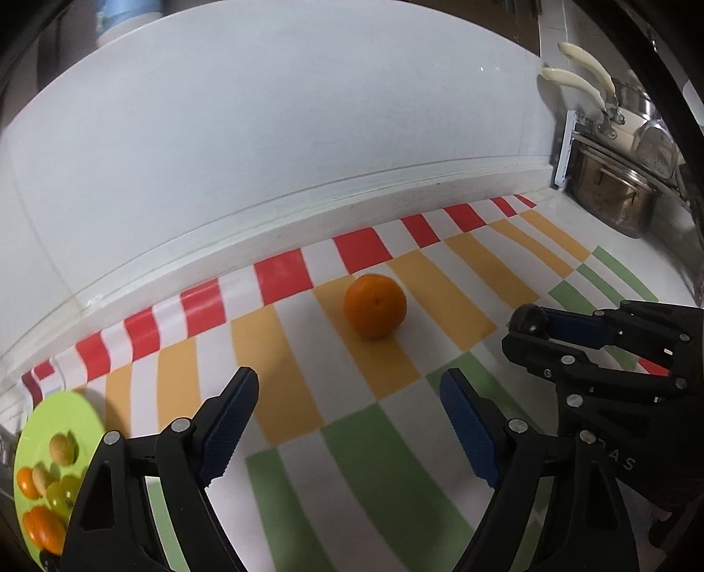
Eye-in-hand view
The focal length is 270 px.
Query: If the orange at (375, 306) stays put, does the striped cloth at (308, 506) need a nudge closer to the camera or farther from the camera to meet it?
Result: farther
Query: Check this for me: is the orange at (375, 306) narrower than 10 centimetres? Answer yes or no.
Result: yes
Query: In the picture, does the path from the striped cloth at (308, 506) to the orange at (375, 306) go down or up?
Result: up
